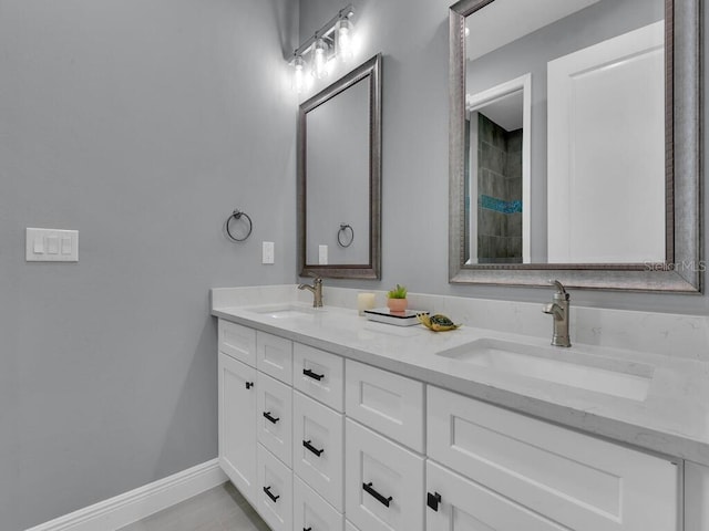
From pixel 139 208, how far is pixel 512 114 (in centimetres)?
155

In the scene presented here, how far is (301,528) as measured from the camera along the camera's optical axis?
3.89 ft

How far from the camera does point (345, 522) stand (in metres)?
1.01

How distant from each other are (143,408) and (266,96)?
169 cm

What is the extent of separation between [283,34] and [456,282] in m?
1.77

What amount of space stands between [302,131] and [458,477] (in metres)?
1.91

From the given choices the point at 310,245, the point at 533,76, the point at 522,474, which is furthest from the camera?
the point at 310,245

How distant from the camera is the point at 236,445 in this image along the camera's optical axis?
5.30 ft

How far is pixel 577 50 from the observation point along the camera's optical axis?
1079 millimetres

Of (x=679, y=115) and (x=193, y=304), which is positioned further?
(x=193, y=304)

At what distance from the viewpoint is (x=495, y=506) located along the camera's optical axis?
0.68 meters

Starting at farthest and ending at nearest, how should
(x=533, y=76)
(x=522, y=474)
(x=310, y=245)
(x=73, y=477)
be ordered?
(x=310, y=245) > (x=73, y=477) > (x=533, y=76) > (x=522, y=474)

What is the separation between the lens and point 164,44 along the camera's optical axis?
5.41ft

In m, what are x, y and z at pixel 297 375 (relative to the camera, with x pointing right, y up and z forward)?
(-0.19, -0.37, 1.21)

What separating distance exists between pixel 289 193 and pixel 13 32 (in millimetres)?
1248

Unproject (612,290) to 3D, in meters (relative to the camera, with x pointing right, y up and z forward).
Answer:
(0.72, -0.07, 1.01)

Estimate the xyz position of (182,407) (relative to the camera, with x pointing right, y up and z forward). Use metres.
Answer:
(-0.82, -0.68, 1.71)

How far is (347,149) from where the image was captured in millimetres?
1856

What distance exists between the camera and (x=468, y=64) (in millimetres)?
1340

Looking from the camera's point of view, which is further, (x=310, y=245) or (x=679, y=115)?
(x=310, y=245)

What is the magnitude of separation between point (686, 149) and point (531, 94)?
468 mm

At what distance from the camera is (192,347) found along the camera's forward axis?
1.75m

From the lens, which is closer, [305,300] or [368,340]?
[368,340]
